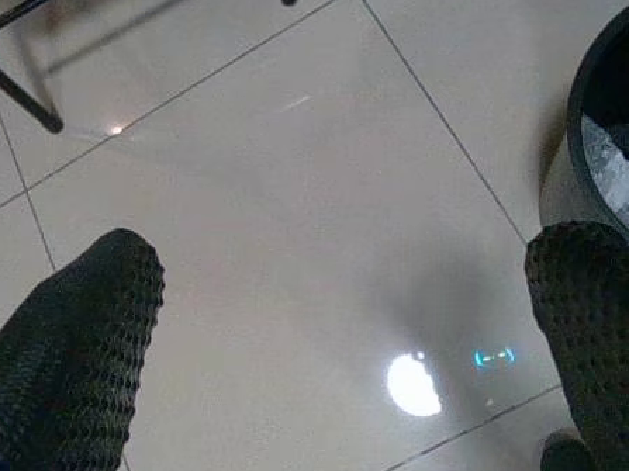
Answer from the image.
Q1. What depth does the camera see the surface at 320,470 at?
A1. 691 millimetres.

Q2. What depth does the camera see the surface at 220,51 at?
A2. 801 millimetres.

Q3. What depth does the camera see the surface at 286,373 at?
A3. 715 millimetres.

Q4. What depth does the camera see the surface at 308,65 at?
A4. 769 millimetres.

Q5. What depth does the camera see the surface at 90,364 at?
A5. 68 millimetres.

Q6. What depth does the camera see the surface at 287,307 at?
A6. 726 millimetres.

